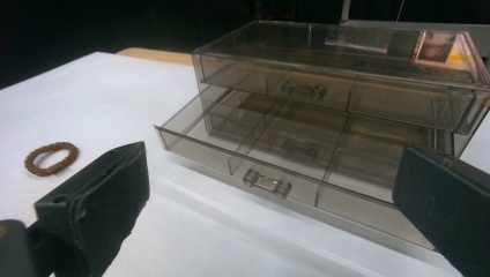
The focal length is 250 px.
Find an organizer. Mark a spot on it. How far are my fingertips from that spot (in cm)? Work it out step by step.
Where the fingertips would meet: at (264, 152), depth ~ 11.2 cm
Organizer: at (320, 95), depth ~ 20.5 cm
Ahead = object depth - fingertip depth = 20.5 - 11.2 = 9.3 cm
Right of the fingertips ~ 5.3 cm
Down from the fingertips ~ -4.2 cm
Straight-line distance = sqrt(ahead**2 + right**2 + down**2) = sqrt(9.3**2 + 5.3**2 + (-4.2)**2) = 11.5 cm
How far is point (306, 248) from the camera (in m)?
0.188
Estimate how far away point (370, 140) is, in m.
0.207
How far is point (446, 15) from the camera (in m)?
1.504
